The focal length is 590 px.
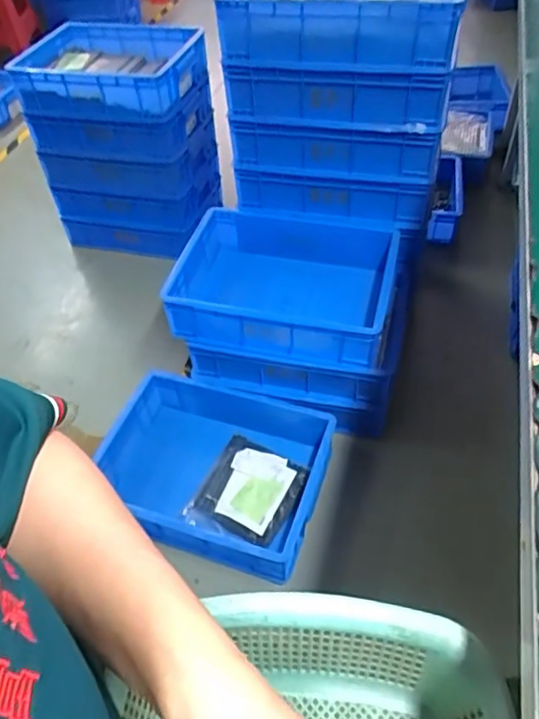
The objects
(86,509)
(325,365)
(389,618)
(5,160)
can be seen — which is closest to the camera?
(86,509)

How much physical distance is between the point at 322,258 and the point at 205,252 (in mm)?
251

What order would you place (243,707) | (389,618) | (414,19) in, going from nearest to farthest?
(243,707)
(389,618)
(414,19)

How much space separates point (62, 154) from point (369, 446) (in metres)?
1.029

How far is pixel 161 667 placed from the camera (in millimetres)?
234

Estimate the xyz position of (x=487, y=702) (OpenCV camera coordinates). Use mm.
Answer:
(115, 181, 322)

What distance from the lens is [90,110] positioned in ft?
4.373

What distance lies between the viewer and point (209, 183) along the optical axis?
5.297 feet

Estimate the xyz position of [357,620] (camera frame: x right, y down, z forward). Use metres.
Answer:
(0.051, 0.151, 0.348)

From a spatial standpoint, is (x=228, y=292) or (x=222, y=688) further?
(x=228, y=292)

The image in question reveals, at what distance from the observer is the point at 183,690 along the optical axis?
0.225 metres

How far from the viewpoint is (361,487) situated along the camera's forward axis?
1.198m

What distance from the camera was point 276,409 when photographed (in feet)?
3.839

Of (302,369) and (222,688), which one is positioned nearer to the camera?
(222,688)

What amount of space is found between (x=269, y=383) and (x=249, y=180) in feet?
1.365

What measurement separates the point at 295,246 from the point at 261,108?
11.56 inches

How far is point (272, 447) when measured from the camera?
4.076 feet

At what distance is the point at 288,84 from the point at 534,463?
2.903 ft

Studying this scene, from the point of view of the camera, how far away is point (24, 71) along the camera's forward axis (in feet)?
4.302

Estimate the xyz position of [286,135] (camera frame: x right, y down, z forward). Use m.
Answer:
(0.031, -0.424, 1.099)

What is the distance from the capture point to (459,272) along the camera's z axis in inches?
58.85

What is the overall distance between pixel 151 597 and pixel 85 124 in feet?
4.412
